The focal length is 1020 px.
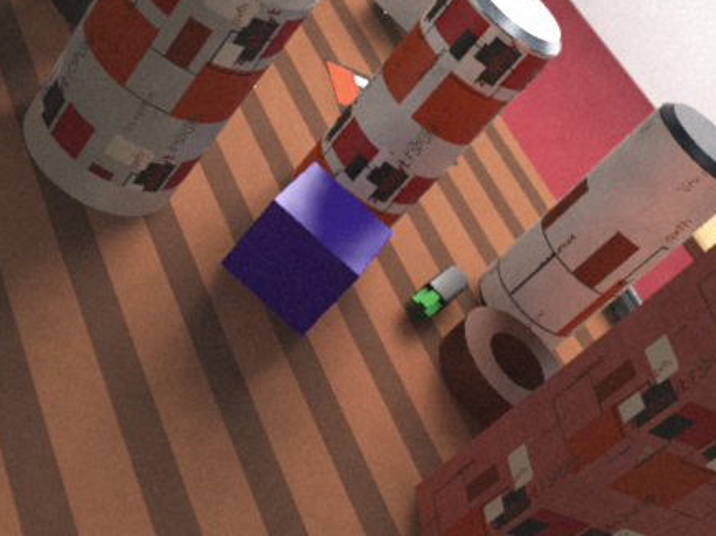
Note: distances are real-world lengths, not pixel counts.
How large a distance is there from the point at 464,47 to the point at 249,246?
11.8cm

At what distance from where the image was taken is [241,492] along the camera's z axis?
34.8cm

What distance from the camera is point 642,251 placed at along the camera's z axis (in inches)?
18.51

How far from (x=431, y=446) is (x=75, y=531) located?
6.61 inches

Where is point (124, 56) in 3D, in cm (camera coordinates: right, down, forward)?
(-8.1, -7.4, 35.2)

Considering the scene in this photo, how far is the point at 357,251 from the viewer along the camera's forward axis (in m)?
0.406

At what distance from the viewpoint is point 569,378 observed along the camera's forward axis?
13.83 inches

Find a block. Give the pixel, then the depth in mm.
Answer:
[307, 248], 398 mm

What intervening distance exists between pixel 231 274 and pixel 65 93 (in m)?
0.098

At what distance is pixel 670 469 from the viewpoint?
338 mm

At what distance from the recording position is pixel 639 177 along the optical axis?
1.497 feet

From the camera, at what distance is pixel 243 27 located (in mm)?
341

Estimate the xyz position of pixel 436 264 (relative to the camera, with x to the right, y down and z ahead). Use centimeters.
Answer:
(3.9, -0.2, 51.8)

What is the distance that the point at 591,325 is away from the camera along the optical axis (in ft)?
1.894

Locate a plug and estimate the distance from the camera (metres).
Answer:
(438, 294), 0.478 metres
